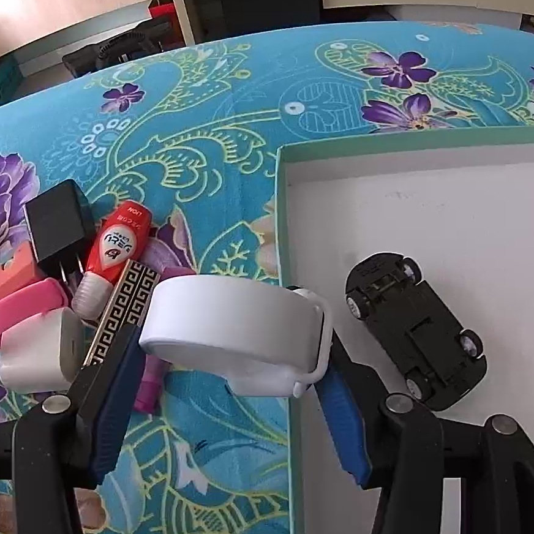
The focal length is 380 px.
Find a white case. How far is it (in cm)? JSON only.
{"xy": [231, 327], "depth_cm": 8.7}
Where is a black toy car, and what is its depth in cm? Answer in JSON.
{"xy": [415, 336], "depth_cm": 13.2}
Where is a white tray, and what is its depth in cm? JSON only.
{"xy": [501, 207], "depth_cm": 18.1}
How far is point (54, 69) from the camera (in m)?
1.463
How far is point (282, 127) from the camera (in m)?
0.259
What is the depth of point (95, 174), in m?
0.270
